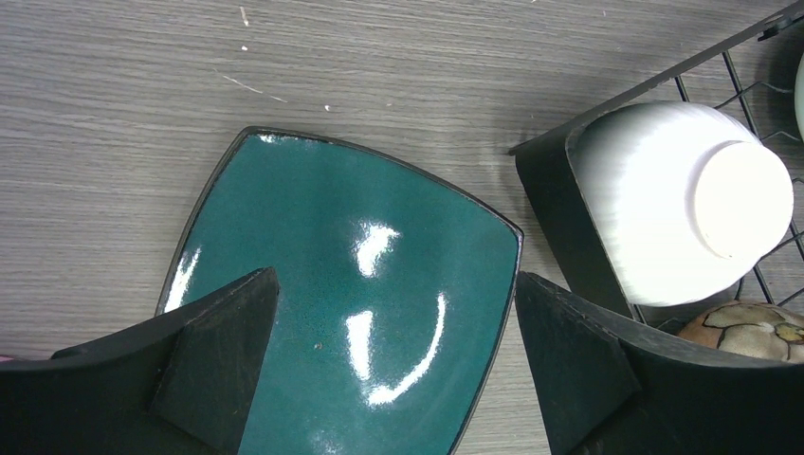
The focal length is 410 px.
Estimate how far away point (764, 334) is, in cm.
22.6
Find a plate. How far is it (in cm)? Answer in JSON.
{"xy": [392, 253], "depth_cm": 23.3}
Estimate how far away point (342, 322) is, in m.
0.23
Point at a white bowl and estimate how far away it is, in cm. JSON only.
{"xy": [685, 185], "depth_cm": 18.2}
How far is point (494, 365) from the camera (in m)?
0.27
